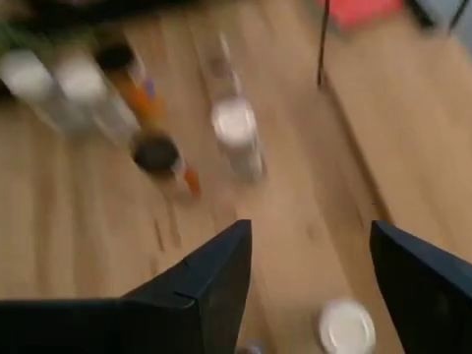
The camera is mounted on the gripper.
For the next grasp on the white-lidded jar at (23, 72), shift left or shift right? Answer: Left.
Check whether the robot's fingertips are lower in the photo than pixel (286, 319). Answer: No.
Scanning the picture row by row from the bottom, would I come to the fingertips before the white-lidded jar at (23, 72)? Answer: Yes.
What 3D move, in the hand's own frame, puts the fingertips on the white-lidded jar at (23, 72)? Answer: 30.3 cm to the left, 4.3 cm up, 27.7 cm forward.
